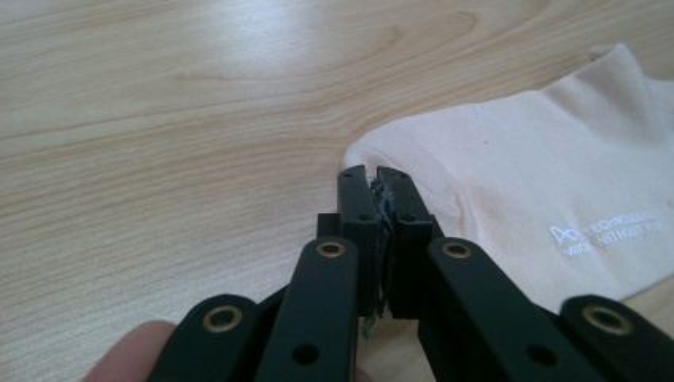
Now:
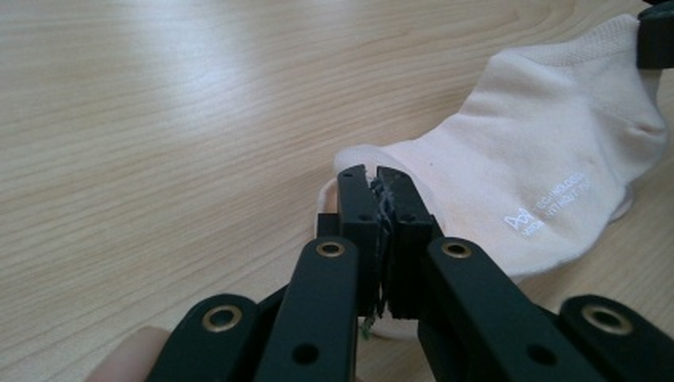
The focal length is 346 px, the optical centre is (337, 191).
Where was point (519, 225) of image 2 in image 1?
moved
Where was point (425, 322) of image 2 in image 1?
on the gripper
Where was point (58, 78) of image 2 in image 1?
[97, 296]
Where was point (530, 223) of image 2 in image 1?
moved
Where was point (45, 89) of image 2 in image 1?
[74, 332]
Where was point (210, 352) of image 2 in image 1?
on the gripper
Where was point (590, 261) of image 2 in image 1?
out of view
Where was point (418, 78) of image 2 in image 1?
out of view
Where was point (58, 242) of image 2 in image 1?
out of view
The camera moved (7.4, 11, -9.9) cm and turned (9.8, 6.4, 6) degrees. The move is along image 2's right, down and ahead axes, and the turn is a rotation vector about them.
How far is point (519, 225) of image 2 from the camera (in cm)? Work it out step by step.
In image 1: it moved, so can't triangulate
Depth by eye ≈ 12.0 cm
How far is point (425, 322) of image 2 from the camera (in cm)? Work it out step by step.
In image 1: it moves with the camera, so can't triangulate
Depth by eye ≈ 7.8 cm
